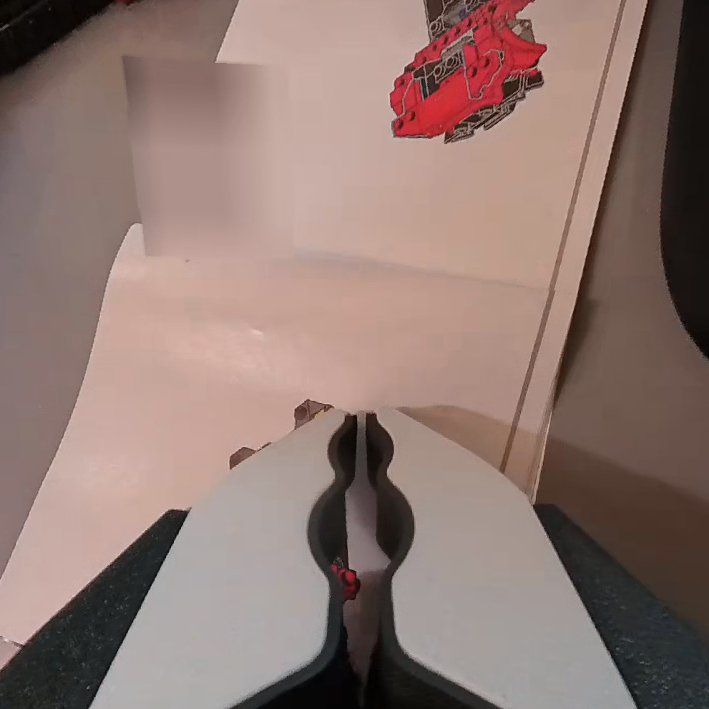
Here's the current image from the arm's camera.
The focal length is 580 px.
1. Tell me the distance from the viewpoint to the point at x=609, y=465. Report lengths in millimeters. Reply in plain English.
The camera is separated from the point at x=609, y=465 by 131 mm.
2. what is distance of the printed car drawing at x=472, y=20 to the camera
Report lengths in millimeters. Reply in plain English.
The estimated depth of the printed car drawing at x=472, y=20 from the camera is 191 mm.
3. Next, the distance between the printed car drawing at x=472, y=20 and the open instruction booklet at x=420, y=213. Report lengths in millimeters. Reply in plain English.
The segment joining the printed car drawing at x=472, y=20 and the open instruction booklet at x=420, y=213 has a length of 66 mm.
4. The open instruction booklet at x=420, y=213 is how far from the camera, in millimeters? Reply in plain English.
Looking through the camera, the open instruction booklet at x=420, y=213 is about 168 mm away.
